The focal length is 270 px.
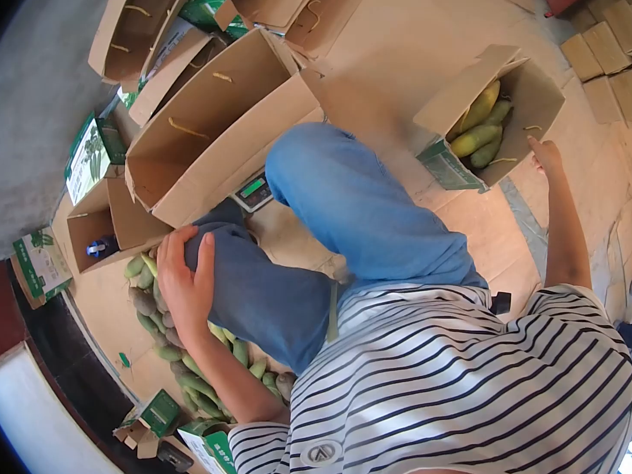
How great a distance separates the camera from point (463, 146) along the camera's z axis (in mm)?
513

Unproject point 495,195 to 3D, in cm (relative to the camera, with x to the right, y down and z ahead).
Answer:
(53.9, -12.8, 66.5)

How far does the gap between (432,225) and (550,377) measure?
29.4 centimetres

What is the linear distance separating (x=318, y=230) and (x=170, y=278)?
205 millimetres

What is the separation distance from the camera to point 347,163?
30.1 cm

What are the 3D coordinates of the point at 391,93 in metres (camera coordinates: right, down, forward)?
(0.212, -0.432, 0.687)

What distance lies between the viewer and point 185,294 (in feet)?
0.905

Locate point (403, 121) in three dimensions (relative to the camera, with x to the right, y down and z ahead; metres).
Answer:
(0.240, -0.332, 0.675)

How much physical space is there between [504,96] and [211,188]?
29.78 inches

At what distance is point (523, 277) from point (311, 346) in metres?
0.725

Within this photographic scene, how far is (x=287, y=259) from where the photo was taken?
2.601ft

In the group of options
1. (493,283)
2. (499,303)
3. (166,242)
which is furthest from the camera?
(493,283)

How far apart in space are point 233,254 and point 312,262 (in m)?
0.453

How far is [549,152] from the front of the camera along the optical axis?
33.0 cm

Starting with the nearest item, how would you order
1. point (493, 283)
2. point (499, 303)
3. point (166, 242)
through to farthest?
point (166, 242) < point (499, 303) < point (493, 283)

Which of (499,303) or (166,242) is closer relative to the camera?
(166,242)

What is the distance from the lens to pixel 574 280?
0.749 feet

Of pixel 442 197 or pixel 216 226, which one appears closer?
pixel 216 226

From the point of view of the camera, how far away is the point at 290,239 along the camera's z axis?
776 mm

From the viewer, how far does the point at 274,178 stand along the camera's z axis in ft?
1.093

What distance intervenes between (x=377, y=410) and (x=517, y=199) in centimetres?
79.3

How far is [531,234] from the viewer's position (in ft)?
2.174
